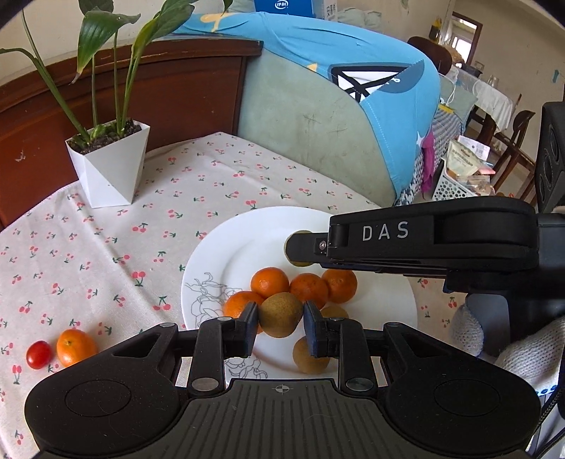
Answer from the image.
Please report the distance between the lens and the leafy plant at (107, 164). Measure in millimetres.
about 218 millimetres
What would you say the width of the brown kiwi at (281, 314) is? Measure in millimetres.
about 24 millimetres
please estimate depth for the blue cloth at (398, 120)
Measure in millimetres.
about 304 millimetres
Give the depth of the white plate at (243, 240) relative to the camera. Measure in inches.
about 9.7 inches
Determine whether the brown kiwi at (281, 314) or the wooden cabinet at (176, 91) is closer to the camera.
the brown kiwi
